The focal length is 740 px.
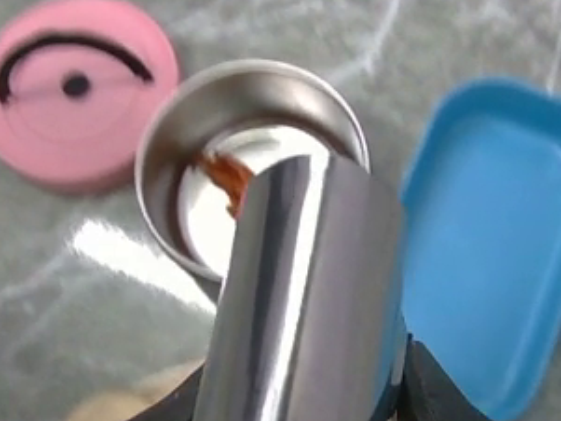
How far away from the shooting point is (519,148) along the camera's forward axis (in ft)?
1.397

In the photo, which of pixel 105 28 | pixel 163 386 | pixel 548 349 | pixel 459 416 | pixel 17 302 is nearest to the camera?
pixel 459 416

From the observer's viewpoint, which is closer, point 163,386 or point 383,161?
point 163,386

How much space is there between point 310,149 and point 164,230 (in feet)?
0.327

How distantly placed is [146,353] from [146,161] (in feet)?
0.358

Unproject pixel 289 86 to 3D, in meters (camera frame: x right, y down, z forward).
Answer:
(0.006, -0.066, 0.398)

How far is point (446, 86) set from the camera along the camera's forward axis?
0.449 metres

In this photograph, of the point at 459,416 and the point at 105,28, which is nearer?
the point at 459,416

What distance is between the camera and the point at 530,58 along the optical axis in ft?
1.477

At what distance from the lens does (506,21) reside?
0.460m

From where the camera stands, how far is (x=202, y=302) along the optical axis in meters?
0.421

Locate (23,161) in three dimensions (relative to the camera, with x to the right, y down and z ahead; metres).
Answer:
(-0.147, -0.028, 0.441)

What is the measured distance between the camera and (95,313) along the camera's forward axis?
1.394 feet

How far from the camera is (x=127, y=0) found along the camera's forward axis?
49.1 centimetres

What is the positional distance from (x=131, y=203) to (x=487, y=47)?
0.238 m

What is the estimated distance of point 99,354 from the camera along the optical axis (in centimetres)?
41.7

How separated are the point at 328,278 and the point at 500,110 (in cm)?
34.4

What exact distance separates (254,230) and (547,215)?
1.106 feet

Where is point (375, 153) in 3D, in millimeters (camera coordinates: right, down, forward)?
(57, -34, 439)

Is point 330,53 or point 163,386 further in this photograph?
point 330,53

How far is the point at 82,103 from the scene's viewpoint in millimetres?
450

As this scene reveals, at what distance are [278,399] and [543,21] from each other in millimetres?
421

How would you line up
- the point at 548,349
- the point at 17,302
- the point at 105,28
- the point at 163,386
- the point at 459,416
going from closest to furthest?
the point at 459,416
the point at 548,349
the point at 163,386
the point at 17,302
the point at 105,28
